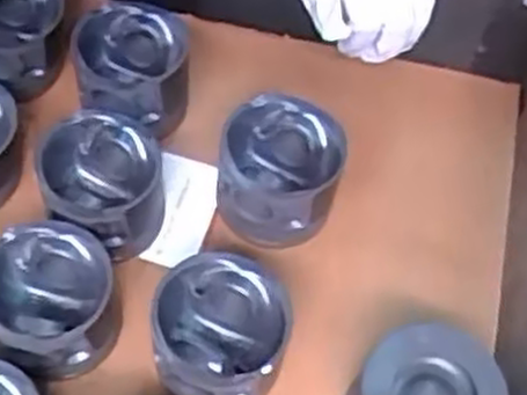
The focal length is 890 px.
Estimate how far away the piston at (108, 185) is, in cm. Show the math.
Edge pixels: (115, 113), (115, 260)
True span ≈ 10.3 cm
Span in the image = 260 − 113 = 147 px
Distance from the camera = focal length × true span / span in the image = 890 × 10.3 / 147 = 62.4 cm
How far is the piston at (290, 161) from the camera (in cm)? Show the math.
Edge pixels: (282, 93), (282, 247)
True span ≈ 11.0 cm
Span in the image = 247 − 93 = 154 px
Distance from the camera = focal length × true span / span in the image = 890 × 11.0 / 154 = 63.6 cm
